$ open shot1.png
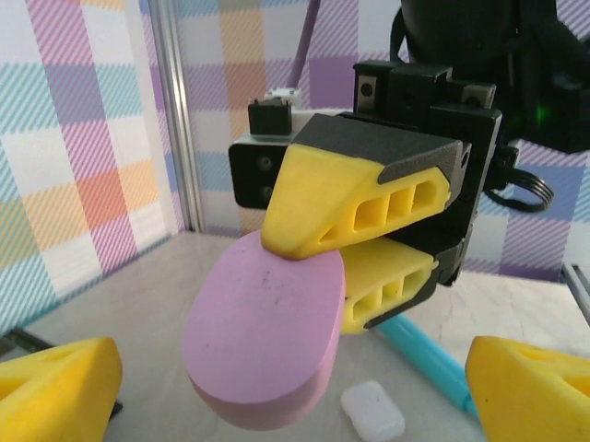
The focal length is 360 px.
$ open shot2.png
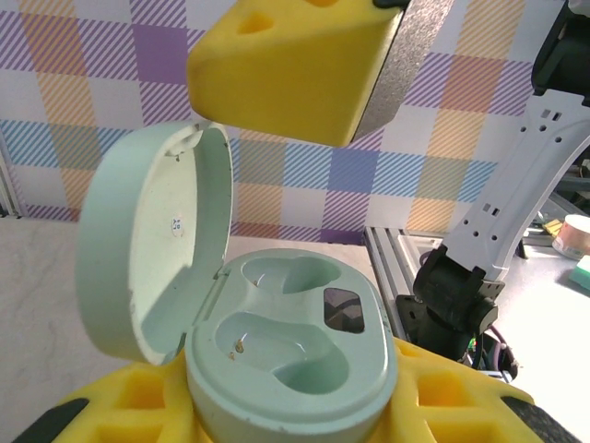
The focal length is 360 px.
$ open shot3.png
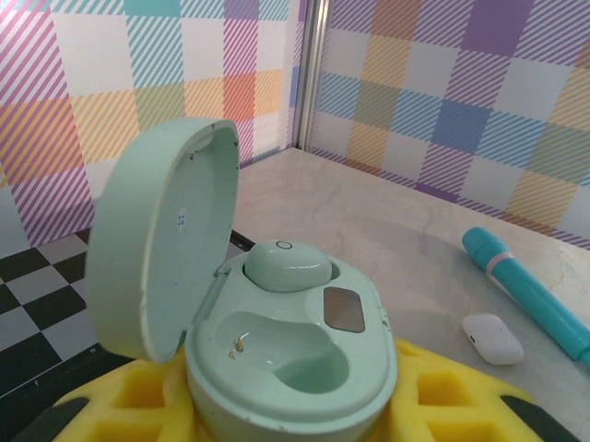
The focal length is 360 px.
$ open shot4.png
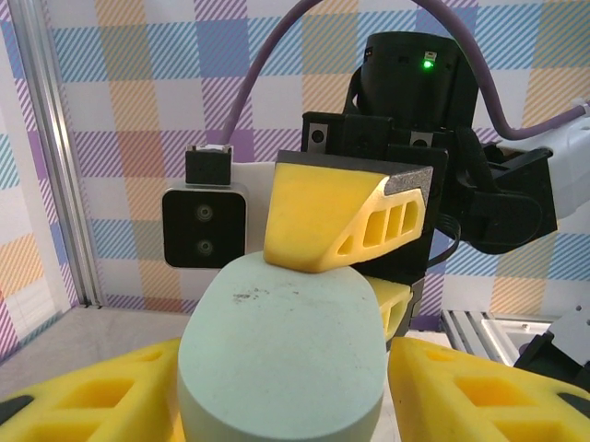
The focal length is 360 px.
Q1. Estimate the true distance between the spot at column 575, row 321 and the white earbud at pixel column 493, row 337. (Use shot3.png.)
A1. 10.1 cm.

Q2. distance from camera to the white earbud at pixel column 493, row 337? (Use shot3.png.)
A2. 36.9 cm.

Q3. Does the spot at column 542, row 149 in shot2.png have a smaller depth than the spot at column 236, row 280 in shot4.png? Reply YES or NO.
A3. NO.

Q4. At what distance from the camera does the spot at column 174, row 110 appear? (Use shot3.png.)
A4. 56.2 cm.

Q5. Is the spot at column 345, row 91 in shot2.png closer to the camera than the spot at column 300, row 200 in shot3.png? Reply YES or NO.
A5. YES.

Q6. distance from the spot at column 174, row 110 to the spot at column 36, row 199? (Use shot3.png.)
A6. 23.2 cm.

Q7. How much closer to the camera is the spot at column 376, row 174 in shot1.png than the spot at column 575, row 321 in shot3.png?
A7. 28.4 cm.

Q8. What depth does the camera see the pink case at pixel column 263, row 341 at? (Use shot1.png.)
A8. 8.6 cm.

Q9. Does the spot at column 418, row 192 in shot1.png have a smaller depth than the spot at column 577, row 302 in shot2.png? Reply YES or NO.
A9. YES.

